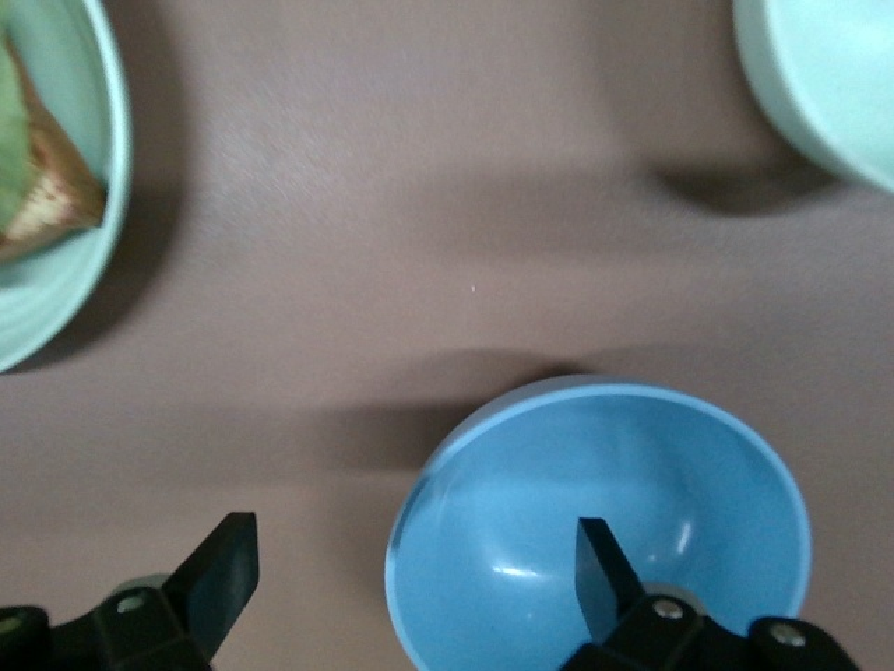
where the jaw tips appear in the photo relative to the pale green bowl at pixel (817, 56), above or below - Below.
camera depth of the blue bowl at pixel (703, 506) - 8.1 in.
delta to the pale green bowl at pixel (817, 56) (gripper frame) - Right: 5.0 in, up: 6.0 in, forward: 0.8 in.
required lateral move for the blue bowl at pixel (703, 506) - Right.
